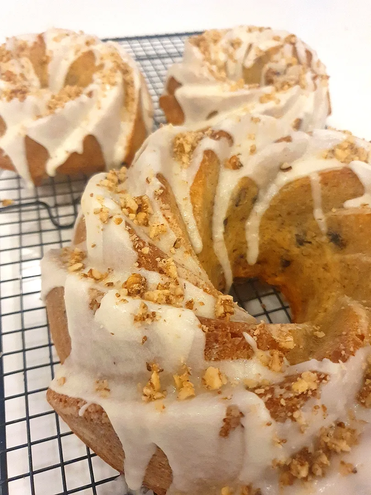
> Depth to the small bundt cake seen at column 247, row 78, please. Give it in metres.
approximately 0.570 m
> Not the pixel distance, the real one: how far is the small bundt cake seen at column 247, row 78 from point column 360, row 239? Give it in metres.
approximately 0.253 m
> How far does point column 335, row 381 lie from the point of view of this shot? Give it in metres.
approximately 0.301 m
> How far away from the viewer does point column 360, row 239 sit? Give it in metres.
approximately 0.370 m
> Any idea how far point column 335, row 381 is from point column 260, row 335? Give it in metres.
approximately 0.043 m
